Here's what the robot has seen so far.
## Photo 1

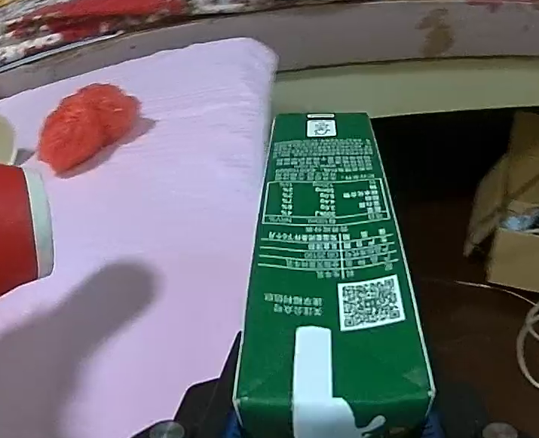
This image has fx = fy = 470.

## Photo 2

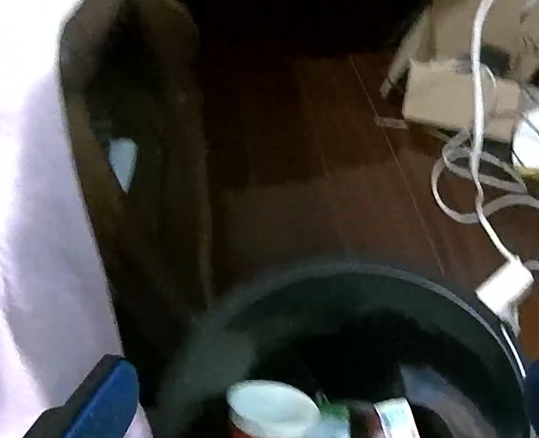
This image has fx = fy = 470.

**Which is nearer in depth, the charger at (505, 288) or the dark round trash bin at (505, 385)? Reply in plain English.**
Should be the dark round trash bin.

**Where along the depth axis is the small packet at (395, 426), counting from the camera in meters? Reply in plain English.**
The depth is 0.419 m.

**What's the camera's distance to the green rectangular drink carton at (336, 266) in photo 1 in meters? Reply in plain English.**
0.107 m.

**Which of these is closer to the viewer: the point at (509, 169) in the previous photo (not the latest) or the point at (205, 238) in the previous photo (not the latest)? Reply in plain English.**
Going with the point at (205, 238) in the previous photo (not the latest).

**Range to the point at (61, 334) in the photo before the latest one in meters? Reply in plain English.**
The depth is 0.225 m.

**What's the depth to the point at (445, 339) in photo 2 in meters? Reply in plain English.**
Close to 0.333 m.

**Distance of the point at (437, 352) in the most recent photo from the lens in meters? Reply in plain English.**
About 0.354 m.

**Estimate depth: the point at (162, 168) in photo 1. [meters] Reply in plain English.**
The camera is 0.342 m from the point at (162, 168) in photo 1.

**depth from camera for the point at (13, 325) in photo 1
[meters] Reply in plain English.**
The depth is 0.237 m.

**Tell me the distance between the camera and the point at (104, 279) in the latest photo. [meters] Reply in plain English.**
I'd say 0.285 m.

